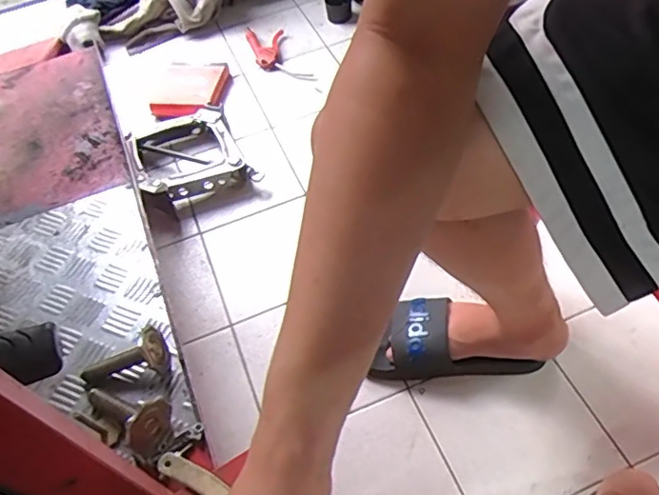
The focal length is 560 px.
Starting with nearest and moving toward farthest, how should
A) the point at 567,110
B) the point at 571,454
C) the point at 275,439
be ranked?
the point at 275,439
the point at 567,110
the point at 571,454

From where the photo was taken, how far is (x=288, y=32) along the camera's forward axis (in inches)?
49.44

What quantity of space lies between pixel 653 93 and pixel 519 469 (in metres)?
0.50

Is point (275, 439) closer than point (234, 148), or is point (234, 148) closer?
point (275, 439)

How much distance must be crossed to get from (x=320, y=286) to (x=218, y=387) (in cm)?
53.3

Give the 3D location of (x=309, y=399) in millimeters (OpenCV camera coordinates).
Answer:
(-10, 77, 284)

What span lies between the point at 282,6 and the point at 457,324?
95.4cm

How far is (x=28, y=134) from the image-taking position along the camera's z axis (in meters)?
0.85

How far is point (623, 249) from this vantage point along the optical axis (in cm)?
38.8

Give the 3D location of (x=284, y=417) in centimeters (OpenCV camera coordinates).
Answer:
(-2.3, 8.6, 28.1)

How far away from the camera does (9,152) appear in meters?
0.83

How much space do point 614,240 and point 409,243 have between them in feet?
0.55

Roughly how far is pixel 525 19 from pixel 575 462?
545 mm

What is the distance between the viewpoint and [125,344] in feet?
2.06

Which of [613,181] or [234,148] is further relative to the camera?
[234,148]

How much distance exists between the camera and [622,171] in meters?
0.37

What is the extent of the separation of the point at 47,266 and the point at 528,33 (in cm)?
61.9

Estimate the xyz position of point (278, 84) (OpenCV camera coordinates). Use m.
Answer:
(-0.105, -0.337, 1.151)

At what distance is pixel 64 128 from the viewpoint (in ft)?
2.80

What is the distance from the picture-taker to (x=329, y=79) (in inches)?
45.50

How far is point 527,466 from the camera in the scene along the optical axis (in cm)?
68.6

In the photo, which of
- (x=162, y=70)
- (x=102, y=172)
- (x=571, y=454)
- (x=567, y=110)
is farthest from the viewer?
(x=162, y=70)

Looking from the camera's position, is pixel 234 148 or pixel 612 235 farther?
pixel 234 148
